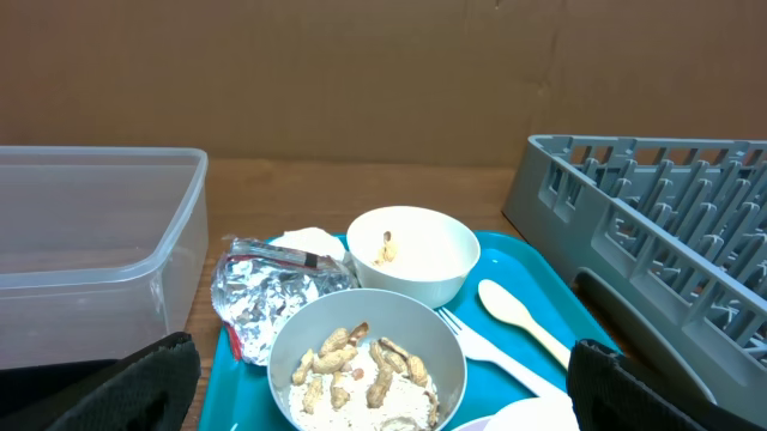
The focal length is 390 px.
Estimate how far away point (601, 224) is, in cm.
35.4
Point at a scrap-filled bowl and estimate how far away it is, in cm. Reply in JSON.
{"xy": [400, 321], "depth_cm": 28.5}
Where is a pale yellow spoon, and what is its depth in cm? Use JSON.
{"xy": [501, 304], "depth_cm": 34.0}
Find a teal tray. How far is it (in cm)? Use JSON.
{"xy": [241, 405], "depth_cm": 25.1}
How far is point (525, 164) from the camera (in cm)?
47.3
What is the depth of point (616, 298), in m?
0.33
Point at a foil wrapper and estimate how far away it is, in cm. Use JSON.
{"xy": [270, 279], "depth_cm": 29.0}
